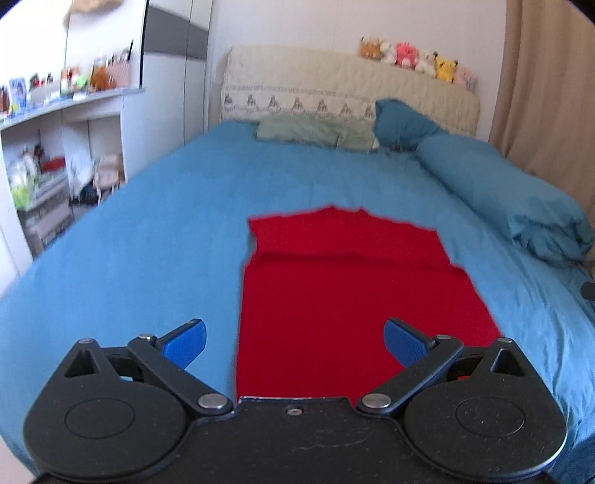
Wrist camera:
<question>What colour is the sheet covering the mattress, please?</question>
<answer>The sheet is blue.</answer>
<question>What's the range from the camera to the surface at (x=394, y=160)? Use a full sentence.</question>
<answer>From where the picture was taken, the surface at (x=394, y=160) is about 131.0 centimetres away.</answer>
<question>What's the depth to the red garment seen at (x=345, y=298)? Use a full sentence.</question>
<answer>In camera coordinates, the red garment seen at (x=345, y=298) has a depth of 43.3 centimetres.</answer>
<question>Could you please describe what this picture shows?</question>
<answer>A black gripper with two open fingers faces a bed where a piece of clothing is laid out, with pillows and plush toys at the far end and a cluttered desk to the left.</answer>
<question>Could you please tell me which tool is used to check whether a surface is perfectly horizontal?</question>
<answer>A spirit level.</answer>
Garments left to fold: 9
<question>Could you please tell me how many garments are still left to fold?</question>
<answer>There are 9 garments left to fold.</answer>
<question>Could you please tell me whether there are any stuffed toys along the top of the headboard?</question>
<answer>Yes, a row of stuffed toys sits on top of the headboard.</answer>
